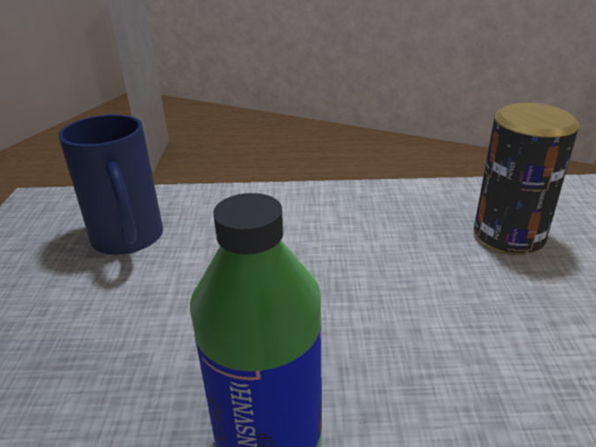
The distance from the camera to the mug near (98, 187) is 44.6cm.
From where the picture was taken, the can near (523, 176) is about 42.1cm away.
The bottle near (258, 332) lies at roughly 23.0cm from the camera.
From the viewpoint of this photo, the point at (537, 122) is 41.0cm away.
Along the camera's viewing axis, the point at (381, 36) is 272.3cm out.
The depth gap between the point at (348, 249) and the farther point at (25, 172) is 217.3cm.
